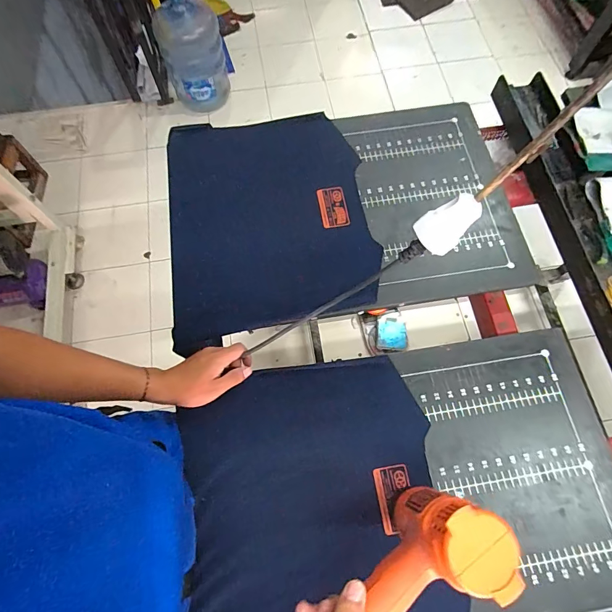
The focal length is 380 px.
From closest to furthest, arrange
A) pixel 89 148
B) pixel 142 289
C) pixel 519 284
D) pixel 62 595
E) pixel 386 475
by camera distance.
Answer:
1. pixel 62 595
2. pixel 386 475
3. pixel 519 284
4. pixel 142 289
5. pixel 89 148

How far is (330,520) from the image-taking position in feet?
1.66

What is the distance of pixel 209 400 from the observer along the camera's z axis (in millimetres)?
535

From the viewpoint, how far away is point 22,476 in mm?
248

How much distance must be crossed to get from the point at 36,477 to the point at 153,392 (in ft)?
0.81

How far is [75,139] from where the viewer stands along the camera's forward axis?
6.779 ft

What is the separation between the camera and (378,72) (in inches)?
83.46

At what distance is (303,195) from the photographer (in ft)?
2.30

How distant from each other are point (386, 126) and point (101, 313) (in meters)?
1.40

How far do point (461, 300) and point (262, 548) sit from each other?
1.30 metres

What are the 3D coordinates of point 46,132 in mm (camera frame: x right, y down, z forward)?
(-1449, -970, 2106)

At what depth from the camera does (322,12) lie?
218.8 centimetres

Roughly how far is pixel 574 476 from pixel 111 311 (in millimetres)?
1643

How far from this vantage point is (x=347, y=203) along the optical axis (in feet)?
2.25

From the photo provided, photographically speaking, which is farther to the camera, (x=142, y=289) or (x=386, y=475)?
(x=142, y=289)

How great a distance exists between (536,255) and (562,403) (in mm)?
1266

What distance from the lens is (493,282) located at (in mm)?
622

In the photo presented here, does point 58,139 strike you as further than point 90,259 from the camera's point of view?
Yes

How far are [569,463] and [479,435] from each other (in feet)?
0.41

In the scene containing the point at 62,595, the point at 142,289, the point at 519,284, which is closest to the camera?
the point at 62,595

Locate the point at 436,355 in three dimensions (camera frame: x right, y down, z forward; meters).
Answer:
(0.201, 0.077, 0.581)

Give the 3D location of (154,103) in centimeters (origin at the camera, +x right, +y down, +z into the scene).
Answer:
(-89.4, -119.3, 222.5)

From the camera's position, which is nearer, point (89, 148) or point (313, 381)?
point (313, 381)
